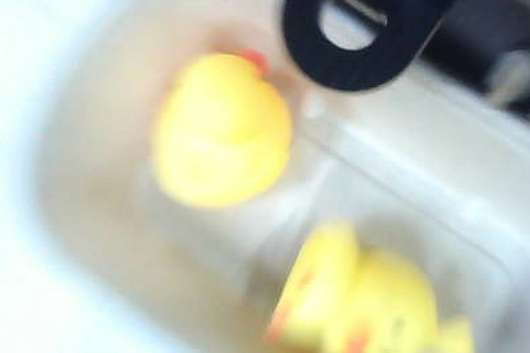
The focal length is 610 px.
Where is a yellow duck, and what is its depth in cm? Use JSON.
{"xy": [220, 136], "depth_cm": 19.0}
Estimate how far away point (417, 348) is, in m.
0.187
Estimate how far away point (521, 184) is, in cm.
18.5
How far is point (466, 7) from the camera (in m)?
0.132
